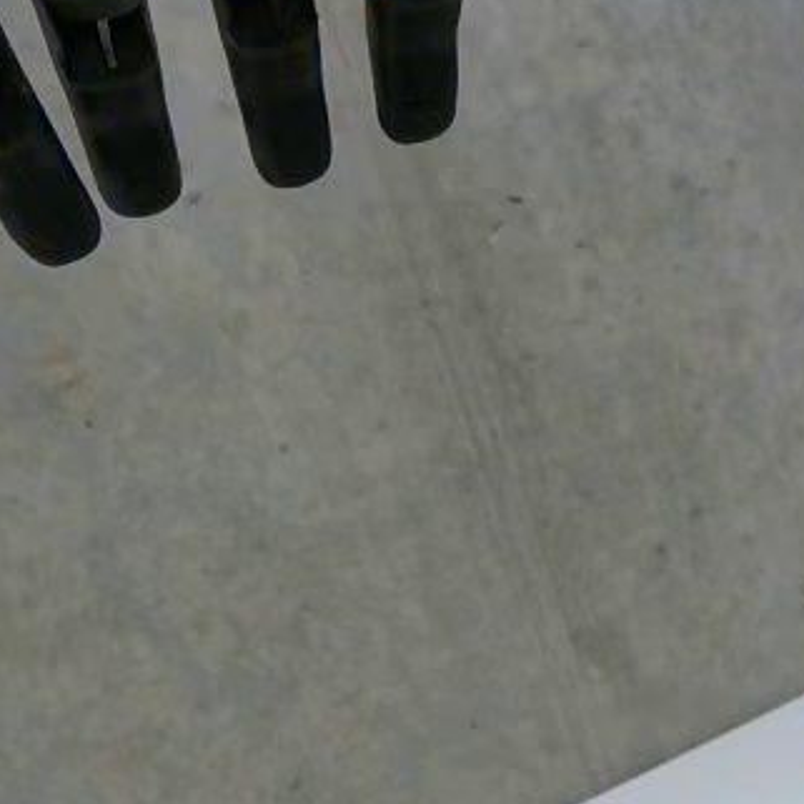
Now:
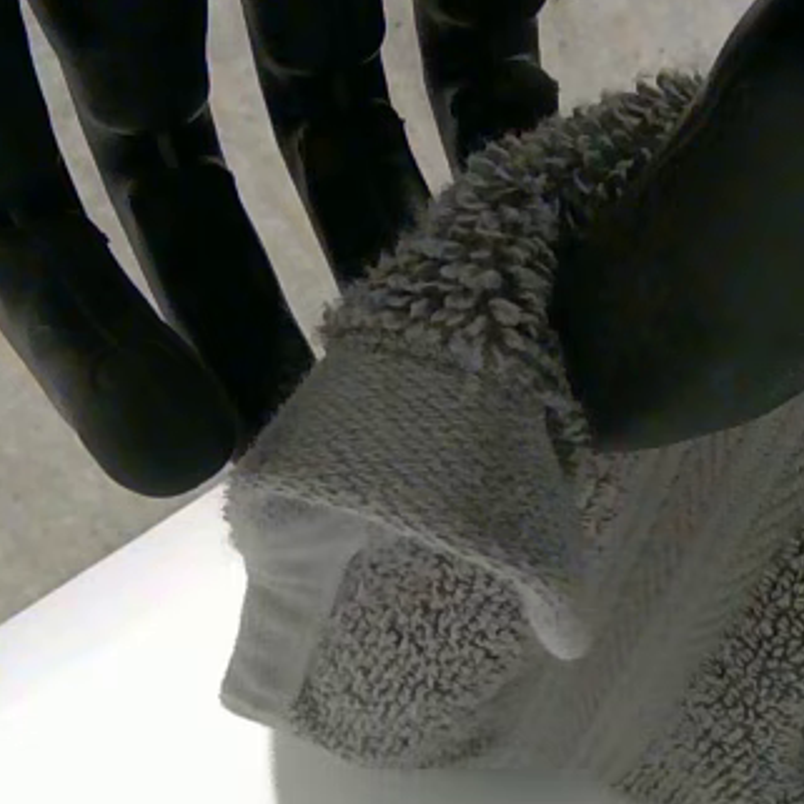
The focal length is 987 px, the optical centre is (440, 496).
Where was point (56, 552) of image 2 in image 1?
out of view
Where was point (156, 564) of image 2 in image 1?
out of view
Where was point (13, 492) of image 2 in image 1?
out of view
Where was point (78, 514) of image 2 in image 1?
out of view
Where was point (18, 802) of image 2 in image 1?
out of view
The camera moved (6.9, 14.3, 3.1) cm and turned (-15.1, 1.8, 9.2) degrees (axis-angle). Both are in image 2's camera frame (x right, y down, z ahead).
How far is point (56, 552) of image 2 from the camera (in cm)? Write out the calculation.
Same point in image 1: out of view, so can't triangulate
Depth ≈ 67.1 cm
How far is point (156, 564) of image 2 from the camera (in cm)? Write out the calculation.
Same point in image 1: out of view, so can't triangulate
Depth ≈ 61.9 cm
